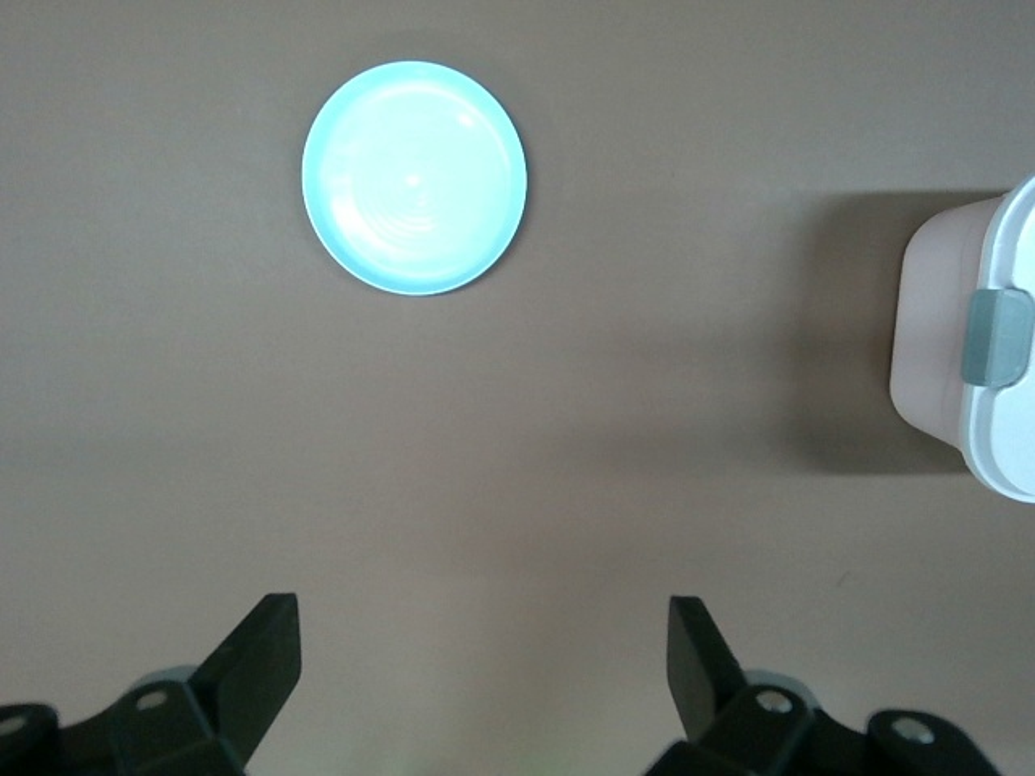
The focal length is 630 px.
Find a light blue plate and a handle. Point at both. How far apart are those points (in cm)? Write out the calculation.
Light blue plate: pixel (414, 178), depth: about 52.6 cm
Handle: pixel (998, 338), depth: about 41.0 cm
Gap in the image plane: about 43.0 cm
Depth gap = 52.6 - 41.0 = 11.6 cm
Distance = sqrt(gap in the image plane^2 + depth gap^2) = sqrt(43.0^2 + 11.6^2) = 44.5 cm
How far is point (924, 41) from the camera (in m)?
0.521
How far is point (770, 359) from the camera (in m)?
0.569
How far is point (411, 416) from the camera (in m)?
0.570
